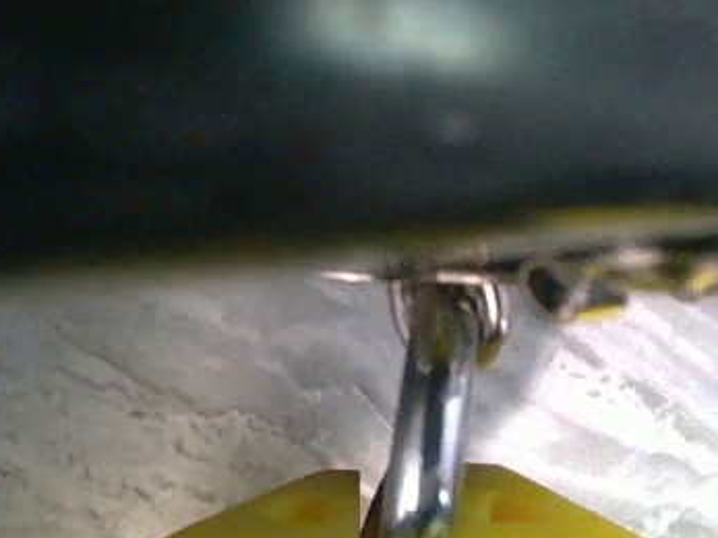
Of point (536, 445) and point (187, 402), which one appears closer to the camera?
point (187, 402)

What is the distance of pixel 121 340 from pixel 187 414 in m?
0.01

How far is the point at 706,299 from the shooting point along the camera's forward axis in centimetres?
16.9

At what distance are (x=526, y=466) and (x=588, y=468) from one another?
16 mm

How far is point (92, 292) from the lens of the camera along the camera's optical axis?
9.5 centimetres

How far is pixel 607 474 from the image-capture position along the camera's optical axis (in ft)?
0.48

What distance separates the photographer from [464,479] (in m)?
0.09

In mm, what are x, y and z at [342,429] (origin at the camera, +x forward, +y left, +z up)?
(115, 2, -22)

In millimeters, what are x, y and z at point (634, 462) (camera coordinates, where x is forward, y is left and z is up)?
(152, -51, -36)

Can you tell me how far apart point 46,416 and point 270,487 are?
31 mm

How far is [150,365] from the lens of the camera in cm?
9.9

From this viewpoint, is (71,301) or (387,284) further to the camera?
(387,284)

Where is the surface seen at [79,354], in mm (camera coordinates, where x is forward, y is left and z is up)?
(94, 32, -10)

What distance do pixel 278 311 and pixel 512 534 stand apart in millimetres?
46

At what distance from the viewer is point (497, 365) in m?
0.13

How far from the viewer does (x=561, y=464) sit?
0.461 feet

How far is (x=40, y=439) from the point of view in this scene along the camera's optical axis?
9.2 cm

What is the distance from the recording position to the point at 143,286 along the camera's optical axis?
9.9cm

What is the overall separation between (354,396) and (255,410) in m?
0.02

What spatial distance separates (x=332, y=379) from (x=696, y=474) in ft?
0.30
